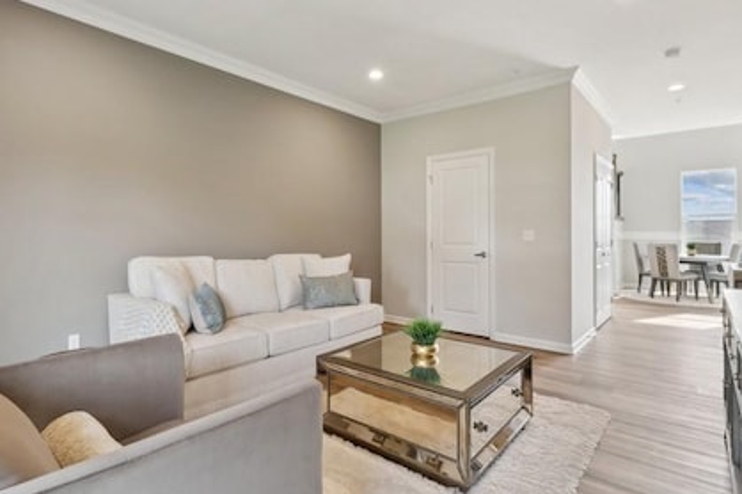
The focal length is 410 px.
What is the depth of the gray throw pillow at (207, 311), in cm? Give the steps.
Opposite edges: (203, 282), (213, 334)
Real size ≈ 35.3 cm
Apparent size = √((213 − 203)² + (334 − 282)²) = 53 px
Depth = focal length × real size / apparent size = 410 × 35.3 / 53 = 273.1 cm
